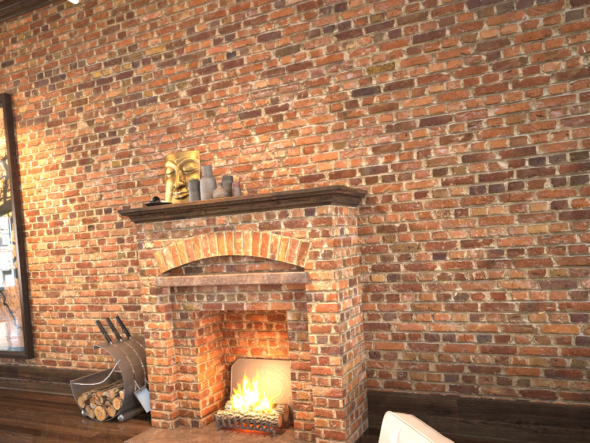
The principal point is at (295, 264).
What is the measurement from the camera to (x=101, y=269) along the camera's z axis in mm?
5336

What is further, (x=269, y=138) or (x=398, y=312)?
(x=269, y=138)

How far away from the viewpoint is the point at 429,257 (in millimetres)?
3850

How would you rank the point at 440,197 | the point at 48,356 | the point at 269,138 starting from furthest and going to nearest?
the point at 48,356 → the point at 269,138 → the point at 440,197

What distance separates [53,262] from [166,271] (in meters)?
2.10

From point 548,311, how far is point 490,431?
97 centimetres

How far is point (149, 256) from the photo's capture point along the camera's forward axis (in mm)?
4335

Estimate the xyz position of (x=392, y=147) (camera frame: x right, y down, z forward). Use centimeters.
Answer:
(74, -90, 392)

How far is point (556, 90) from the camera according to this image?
134 inches

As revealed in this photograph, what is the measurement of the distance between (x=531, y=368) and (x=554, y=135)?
63.4 inches

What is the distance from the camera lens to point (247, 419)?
4075 millimetres

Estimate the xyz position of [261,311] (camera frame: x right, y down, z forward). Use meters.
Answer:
(-0.29, 0.40, 4.48)

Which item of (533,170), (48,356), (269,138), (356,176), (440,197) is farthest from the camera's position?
(48,356)

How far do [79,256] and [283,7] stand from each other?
3.26 metres

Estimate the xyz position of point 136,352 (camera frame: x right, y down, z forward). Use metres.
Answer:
(-1.49, 0.82, 4.81)

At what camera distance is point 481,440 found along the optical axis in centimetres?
373

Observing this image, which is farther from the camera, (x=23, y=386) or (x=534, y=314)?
(x=23, y=386)

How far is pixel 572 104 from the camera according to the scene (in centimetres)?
337

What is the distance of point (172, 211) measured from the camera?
4142mm

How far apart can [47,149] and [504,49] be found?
4617 millimetres

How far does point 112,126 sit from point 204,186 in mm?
1485

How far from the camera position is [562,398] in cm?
352
